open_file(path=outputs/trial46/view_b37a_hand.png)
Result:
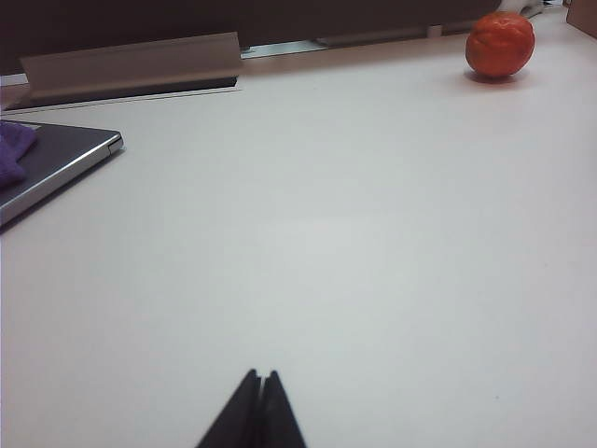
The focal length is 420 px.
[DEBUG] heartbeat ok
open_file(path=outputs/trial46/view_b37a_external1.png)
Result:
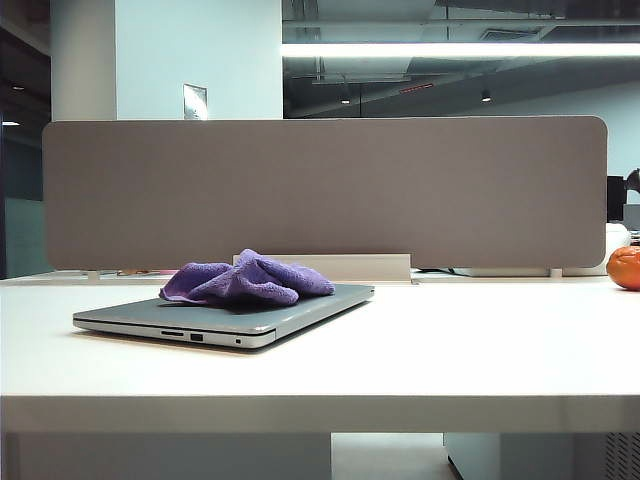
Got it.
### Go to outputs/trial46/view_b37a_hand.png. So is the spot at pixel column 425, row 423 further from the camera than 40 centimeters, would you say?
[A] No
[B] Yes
A

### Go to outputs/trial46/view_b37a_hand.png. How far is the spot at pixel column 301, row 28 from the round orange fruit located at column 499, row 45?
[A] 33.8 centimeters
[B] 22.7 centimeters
A

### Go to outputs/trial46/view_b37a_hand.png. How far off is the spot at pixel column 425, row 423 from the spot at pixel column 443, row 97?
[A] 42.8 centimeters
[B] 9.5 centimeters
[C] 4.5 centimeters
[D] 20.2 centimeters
A

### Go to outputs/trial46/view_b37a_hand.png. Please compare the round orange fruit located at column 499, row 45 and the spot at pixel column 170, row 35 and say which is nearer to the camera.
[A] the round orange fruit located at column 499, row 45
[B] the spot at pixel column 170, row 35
A

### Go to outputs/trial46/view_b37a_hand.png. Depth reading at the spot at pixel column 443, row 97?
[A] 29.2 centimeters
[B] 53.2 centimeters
B

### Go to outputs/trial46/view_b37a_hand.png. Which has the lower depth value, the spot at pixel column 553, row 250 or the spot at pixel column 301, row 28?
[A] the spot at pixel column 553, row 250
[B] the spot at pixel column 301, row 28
A

